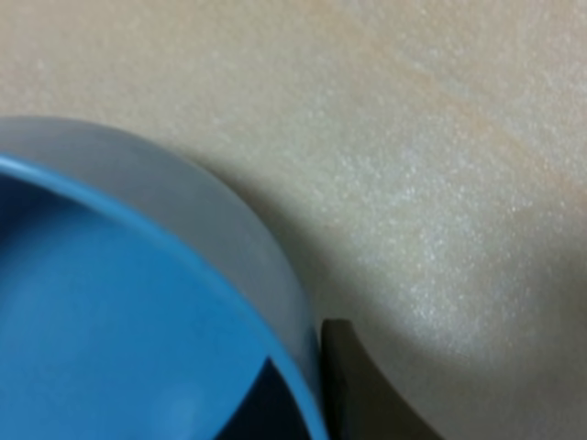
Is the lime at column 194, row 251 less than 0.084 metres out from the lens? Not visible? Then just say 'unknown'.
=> unknown
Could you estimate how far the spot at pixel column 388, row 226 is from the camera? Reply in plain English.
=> The range from the camera to the spot at pixel column 388, row 226 is 0.136 metres.
